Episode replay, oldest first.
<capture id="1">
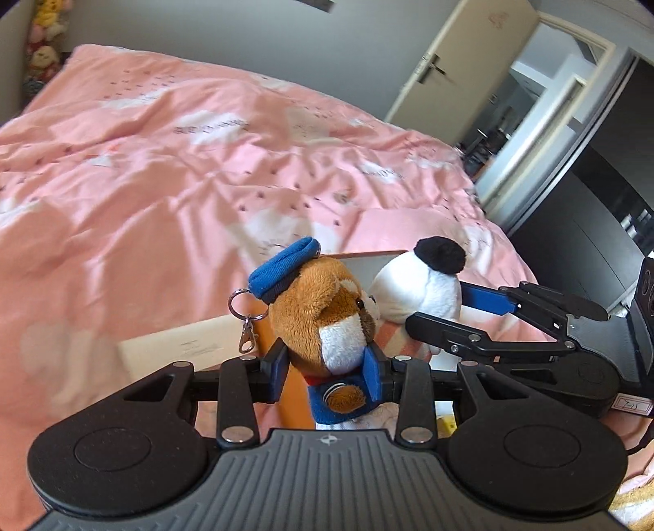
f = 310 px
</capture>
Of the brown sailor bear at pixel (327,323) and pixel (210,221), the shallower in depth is the brown sailor bear at pixel (327,323).
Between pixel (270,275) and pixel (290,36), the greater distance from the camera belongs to pixel (290,36).
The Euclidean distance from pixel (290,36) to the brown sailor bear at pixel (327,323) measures 81.1 in.
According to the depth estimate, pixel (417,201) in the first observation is 34.5 in from the camera.
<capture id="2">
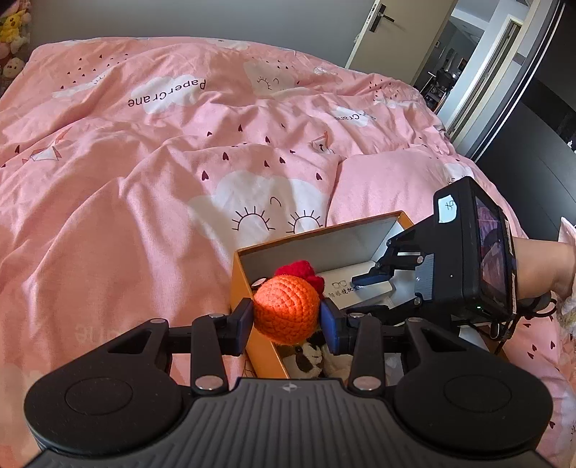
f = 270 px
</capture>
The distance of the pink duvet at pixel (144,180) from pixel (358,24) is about 83.9 in.
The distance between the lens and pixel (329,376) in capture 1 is 5.5 in.
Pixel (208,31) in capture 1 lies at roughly 51.7 in from the camera.
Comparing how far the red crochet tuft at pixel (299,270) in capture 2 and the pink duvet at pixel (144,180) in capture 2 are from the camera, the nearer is the red crochet tuft.
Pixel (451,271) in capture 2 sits 5.3 in from the camera.
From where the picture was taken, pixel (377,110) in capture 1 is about 81.9 in away.
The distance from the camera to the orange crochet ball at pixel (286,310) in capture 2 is 5.6 in.
